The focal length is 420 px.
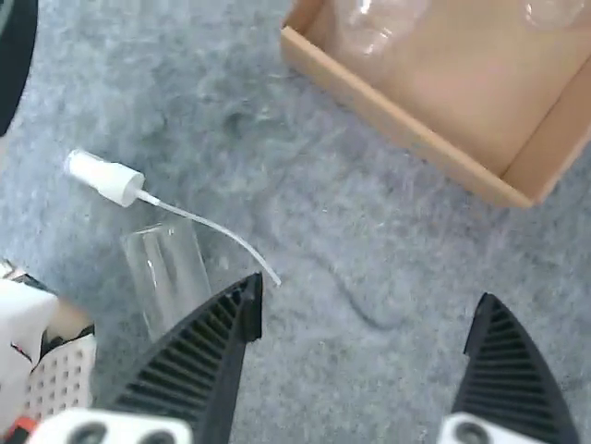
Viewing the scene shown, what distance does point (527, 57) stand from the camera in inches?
10.87

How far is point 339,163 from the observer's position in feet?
0.910

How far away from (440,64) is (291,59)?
0.332 ft

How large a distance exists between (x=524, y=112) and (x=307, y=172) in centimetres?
14.9

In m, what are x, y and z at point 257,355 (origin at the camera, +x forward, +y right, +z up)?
(0.278, -0.031, -0.088)

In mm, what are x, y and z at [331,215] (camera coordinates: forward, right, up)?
(276, 18, 5)

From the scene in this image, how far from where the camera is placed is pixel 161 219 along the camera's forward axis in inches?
11.02

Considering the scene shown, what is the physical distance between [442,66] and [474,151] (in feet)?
0.198

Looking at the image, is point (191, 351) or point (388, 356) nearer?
point (191, 351)

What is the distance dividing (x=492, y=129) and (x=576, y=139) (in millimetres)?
62

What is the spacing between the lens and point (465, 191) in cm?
27.5

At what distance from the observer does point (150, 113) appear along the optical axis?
10.99 inches

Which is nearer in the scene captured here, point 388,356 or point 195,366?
point 195,366

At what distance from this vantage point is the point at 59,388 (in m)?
0.261

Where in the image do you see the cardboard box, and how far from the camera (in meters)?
[406, 120], 0.221 meters

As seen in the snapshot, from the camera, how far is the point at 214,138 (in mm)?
278

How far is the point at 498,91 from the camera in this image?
0.277m

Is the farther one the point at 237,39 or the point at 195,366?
the point at 237,39
